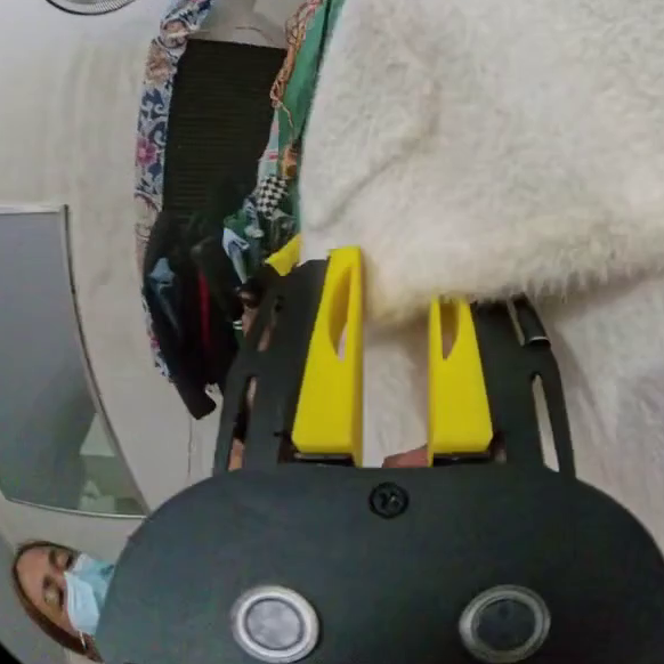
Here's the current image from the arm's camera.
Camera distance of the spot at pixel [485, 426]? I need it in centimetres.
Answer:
6.3 centimetres.
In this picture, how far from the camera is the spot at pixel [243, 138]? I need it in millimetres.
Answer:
1160 millimetres.
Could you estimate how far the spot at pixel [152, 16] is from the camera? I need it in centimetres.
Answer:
83.7 centimetres.
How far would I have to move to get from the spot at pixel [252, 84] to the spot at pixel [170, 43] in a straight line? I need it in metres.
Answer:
0.409 metres.
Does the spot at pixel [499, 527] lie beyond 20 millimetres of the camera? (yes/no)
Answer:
Yes.
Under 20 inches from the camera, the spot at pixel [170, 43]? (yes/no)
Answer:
No.
